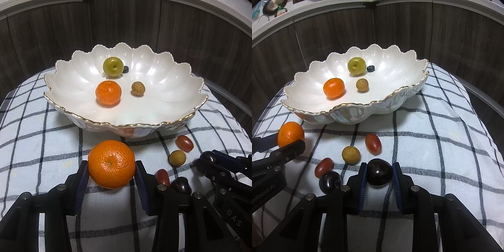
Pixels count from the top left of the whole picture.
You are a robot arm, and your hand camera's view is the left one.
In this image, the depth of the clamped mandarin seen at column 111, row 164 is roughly 101 millimeters.
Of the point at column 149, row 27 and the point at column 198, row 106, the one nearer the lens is the point at column 198, row 106.
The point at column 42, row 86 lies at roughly 261 millimeters from the camera.
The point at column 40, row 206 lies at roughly 53 millimeters from the camera.
